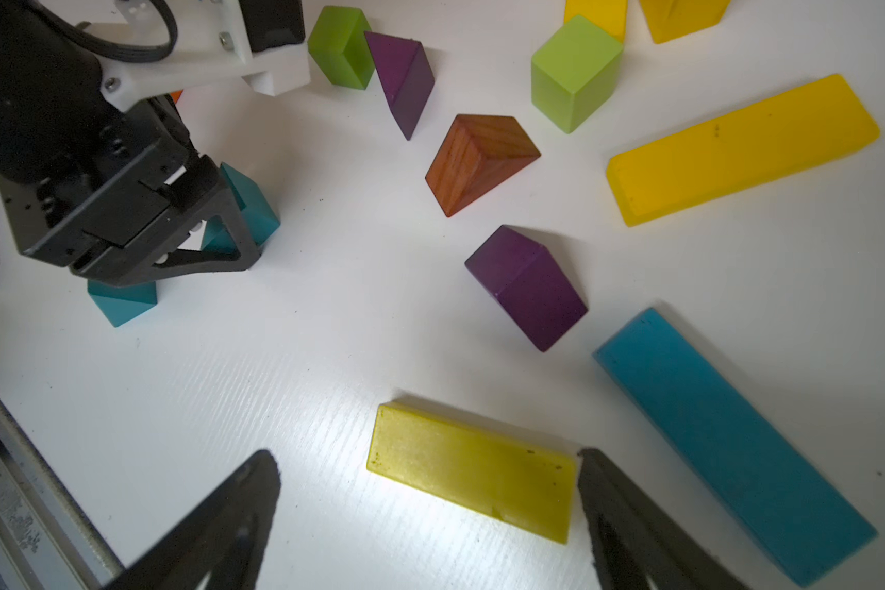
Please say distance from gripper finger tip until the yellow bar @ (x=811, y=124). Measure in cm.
That's about 19 centimetres.
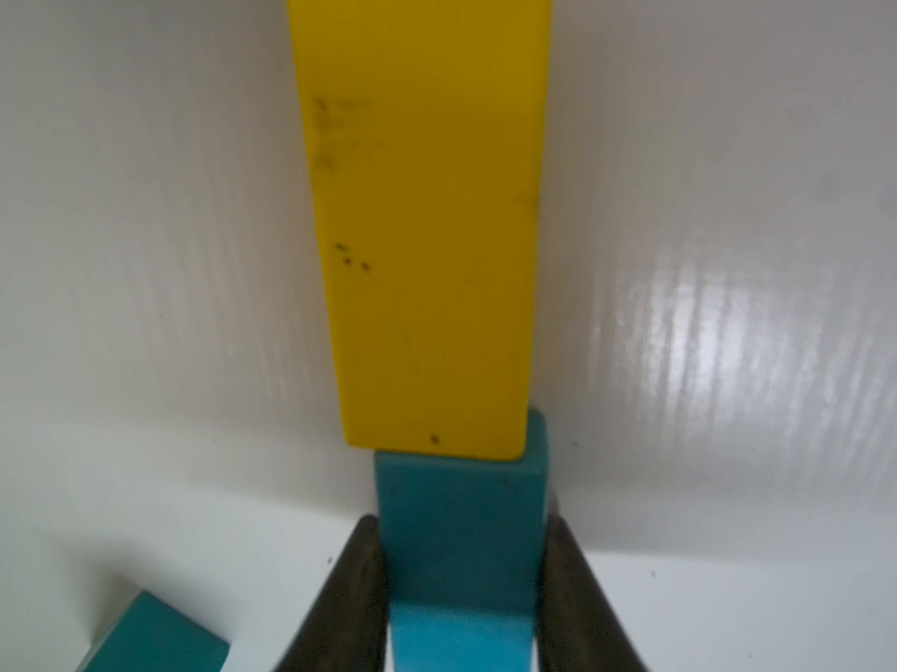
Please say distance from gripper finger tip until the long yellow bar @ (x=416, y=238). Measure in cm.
That's about 7 centimetres.
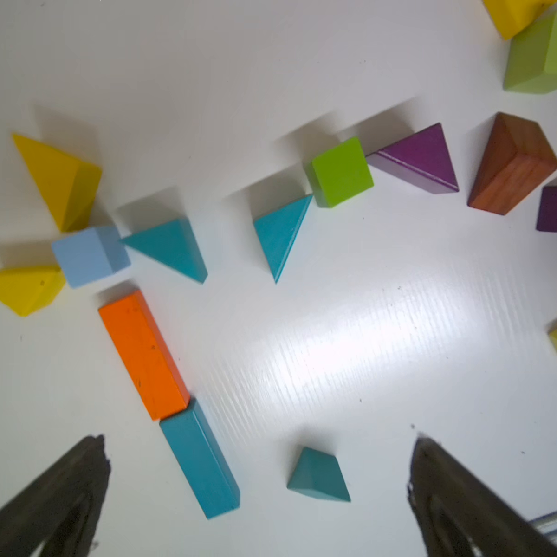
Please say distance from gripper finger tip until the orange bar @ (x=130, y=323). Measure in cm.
That's about 15 centimetres.
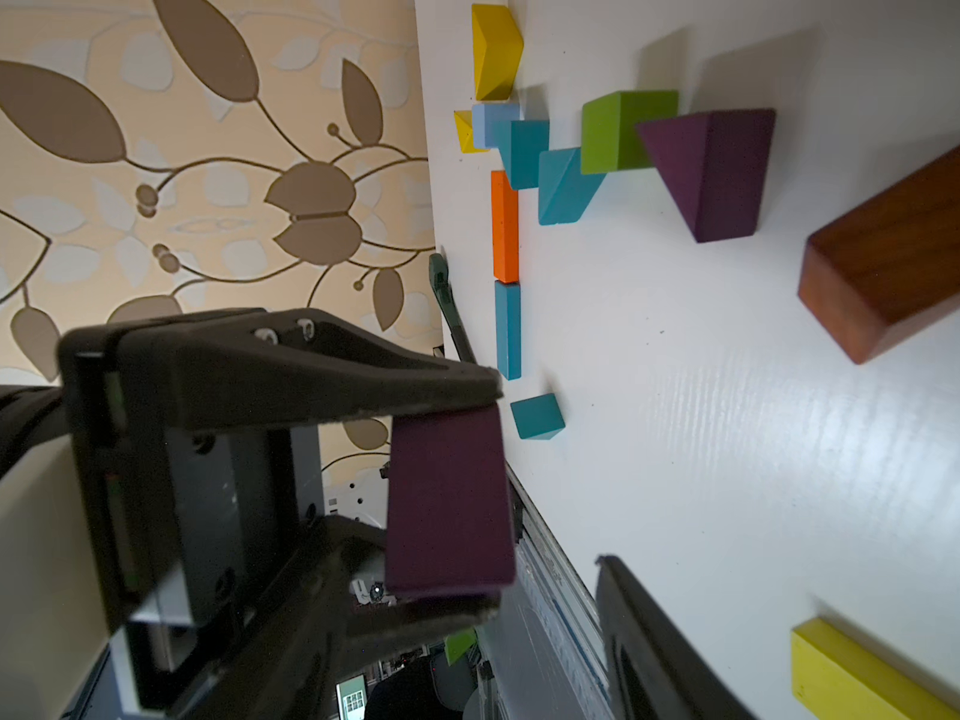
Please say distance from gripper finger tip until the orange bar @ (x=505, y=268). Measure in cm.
That's about 27 centimetres.
